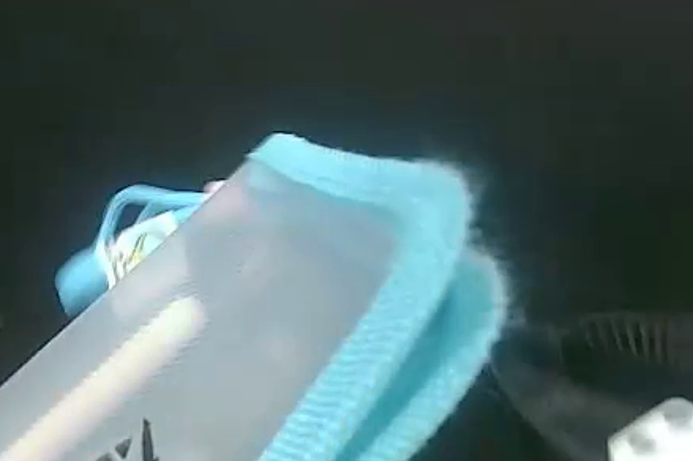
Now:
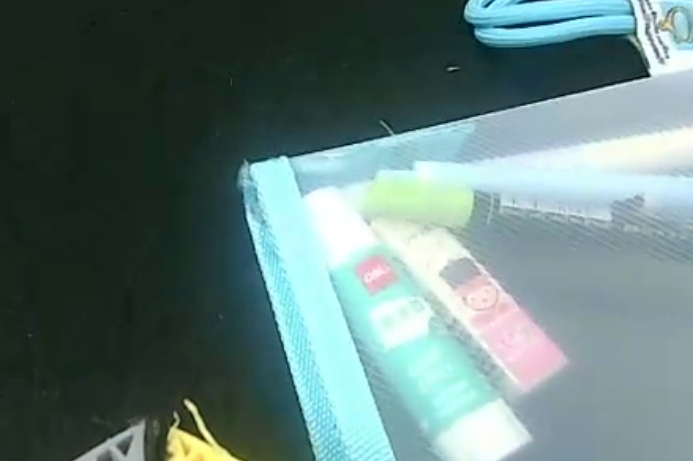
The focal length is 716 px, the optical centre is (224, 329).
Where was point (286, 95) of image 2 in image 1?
out of view
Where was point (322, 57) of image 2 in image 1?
out of view
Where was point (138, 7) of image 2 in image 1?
out of view
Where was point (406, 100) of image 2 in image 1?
out of view
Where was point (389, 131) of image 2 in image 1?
out of view
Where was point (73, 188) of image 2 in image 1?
out of view
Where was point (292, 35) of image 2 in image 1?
out of view
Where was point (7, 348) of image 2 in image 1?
out of view
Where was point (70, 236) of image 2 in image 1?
out of view
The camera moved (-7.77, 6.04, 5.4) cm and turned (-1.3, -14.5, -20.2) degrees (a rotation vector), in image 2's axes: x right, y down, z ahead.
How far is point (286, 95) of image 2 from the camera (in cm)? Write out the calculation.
In image 1: out of view, so can't triangulate
Depth by eye ≈ 23.8 cm
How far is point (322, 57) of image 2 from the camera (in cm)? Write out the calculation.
In image 1: out of view, so can't triangulate
Depth by eye ≈ 24.6 cm
